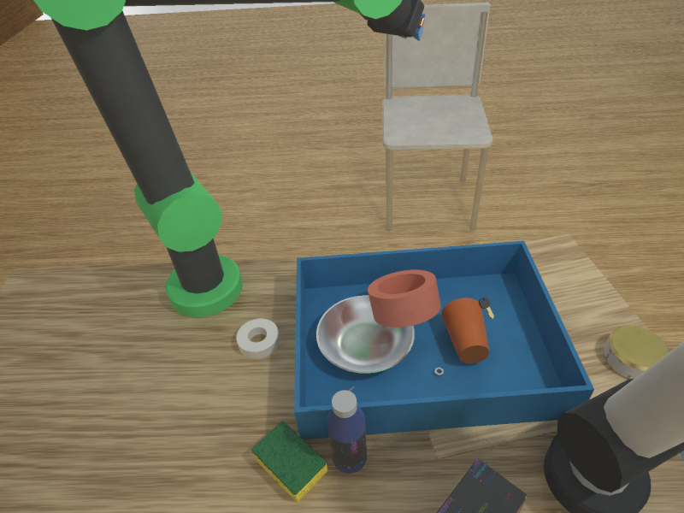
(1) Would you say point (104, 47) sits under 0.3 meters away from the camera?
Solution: no
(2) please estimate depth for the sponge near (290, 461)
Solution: 0.686 meters
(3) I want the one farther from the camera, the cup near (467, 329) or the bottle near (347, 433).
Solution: the cup
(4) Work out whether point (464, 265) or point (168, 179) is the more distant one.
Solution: point (464, 265)
